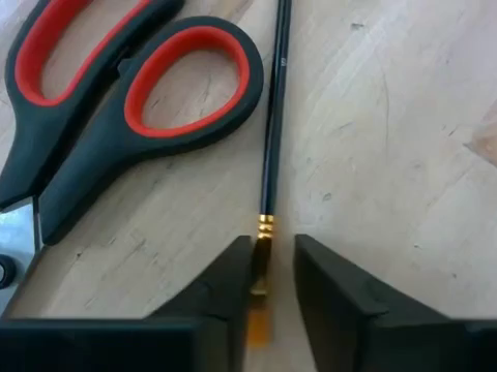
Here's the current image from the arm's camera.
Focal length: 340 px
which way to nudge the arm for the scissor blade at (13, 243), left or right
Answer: Left, judging by the image.
